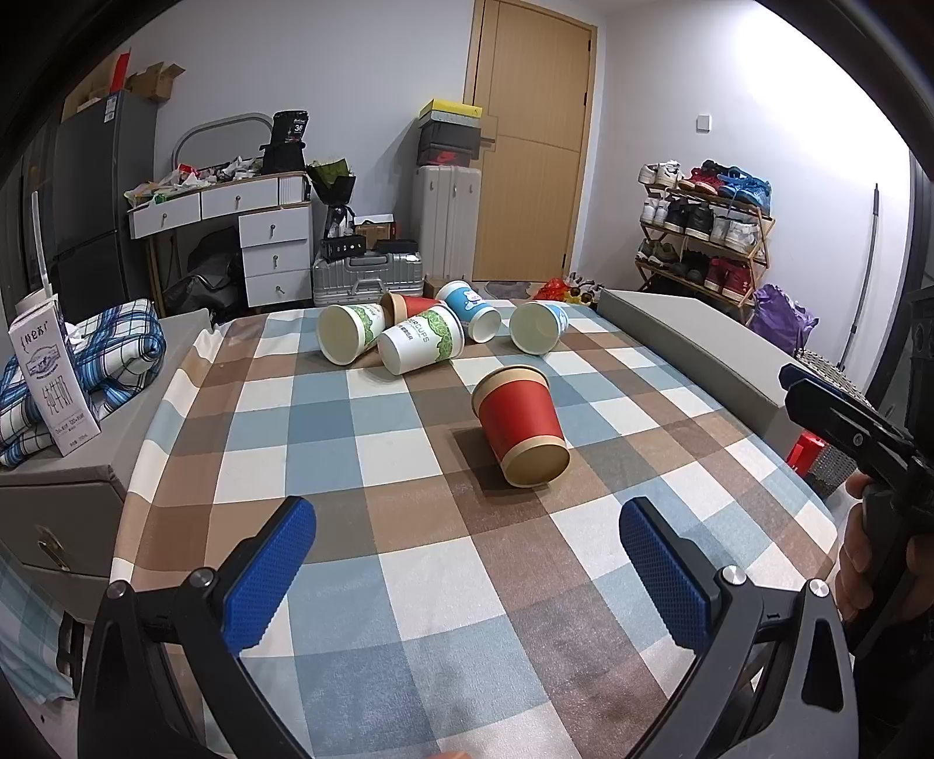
Does the red paper cup at (513, 407) fit in 130 mm of space side to side? Reply YES or NO.
YES
Distance of the shoe rack from the lens? In mm, please.
1019 mm
How do the grey box at (348, 280) and the red paper cup at (513, 407) compare, which is closer to the camera?
the red paper cup
length the red paper cup at (513, 407) please
In mm, please.
100 mm
